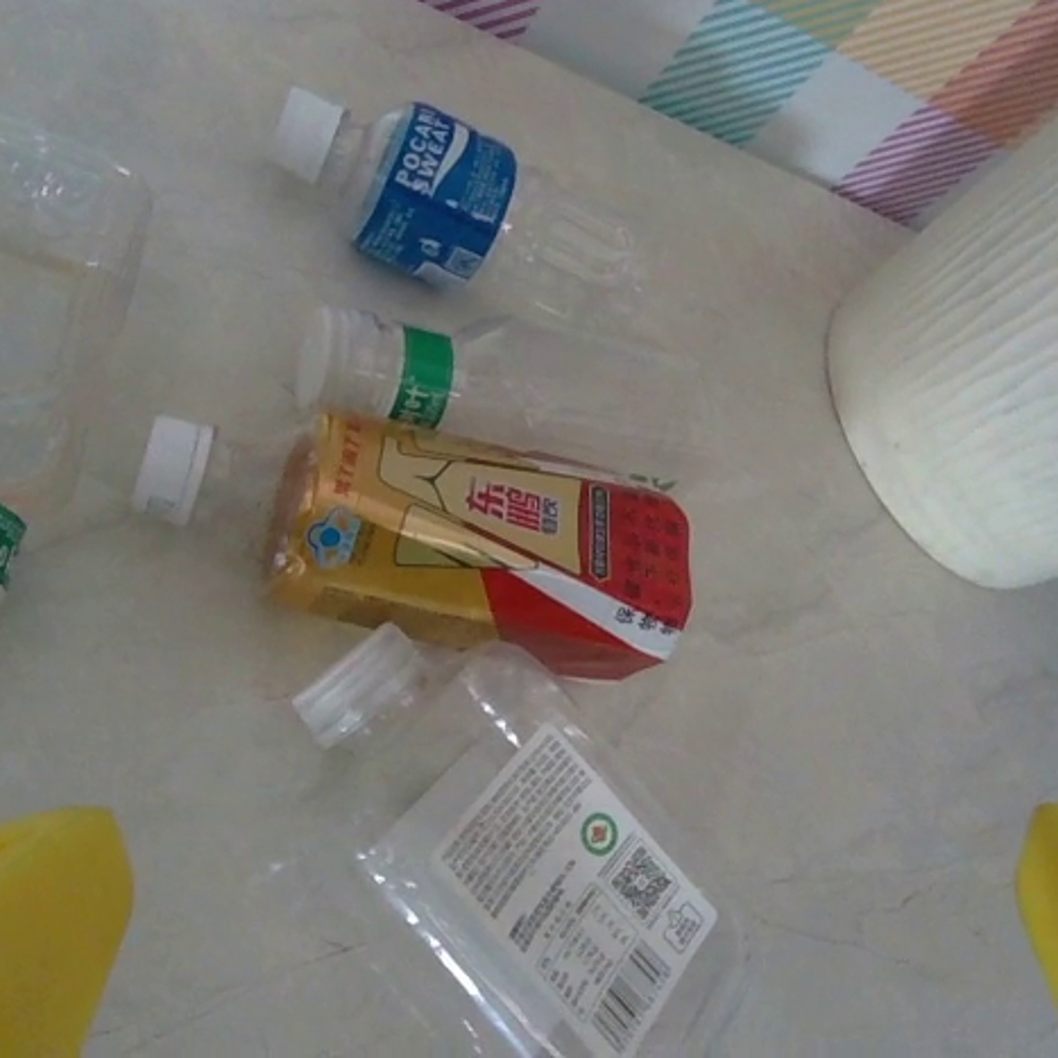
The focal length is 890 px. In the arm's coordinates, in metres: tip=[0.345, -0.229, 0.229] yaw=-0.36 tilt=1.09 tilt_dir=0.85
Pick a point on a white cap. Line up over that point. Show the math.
White cap: at (309, 123)
Spot straight below the gripper: (152, 959)
Error right in the picture ≈ -0.015 m, ignoring height (the point only appears right of the landing spot because of the viewpoint)
Error up in the picture ≈ 0.279 m
Picture right, in the arm's axes = (cos(yaw), sin(yaw)) = (cos(-0.36), sin(-0.36)) = (0.936, -0.352)
Picture up, in the arm's axes = (-sin(yaw), cos(yaw)) = (0.352, 0.936)
Move = error right × picture right + error up × picture up = -0.015 × (0.936, -0.352) + 0.279 × (0.352, 0.936) = (0.084, 0.266) m
Goal = tip + move = (0.345, -0.229) + (0.084, 0.266) = (0.429, 0.037) m
Distance to move = √(0.084² + 0.266²) = 0.279 m
Lined up before the move (within 0.02 m)? 0.279 ≥ 0.02, so no
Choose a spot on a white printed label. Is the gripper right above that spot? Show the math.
White printed label: at (565, 875)
Spot straight below the gripper: (152, 959)
Error right in the picture ≈ 0.100 m
Error up in the picture ≈ 0.023 m
Picture right, in the arm's axes = (cos(yaw), sin(yaw)) = (cos(-0.36), sin(-0.36)) = (0.936, -0.352)
Picture up, in the arm's axes = (-sin(yaw), cos(yaw)) = (0.352, 0.936)
Move = error right × picture right + error up × picture up = 0.100 × (0.936, -0.352) + 0.023 × (0.352, 0.936) = (0.102, -0.014) m
Goal = tip + move = (0.345, -0.229) + (0.102, -0.014) = (0.447, -0.243) m
Distance to move = √(0.102² + (-0.014)²) = 0.103 m
Lined up (within 0.02 m)? 0.103 ≥ 0.02, so no
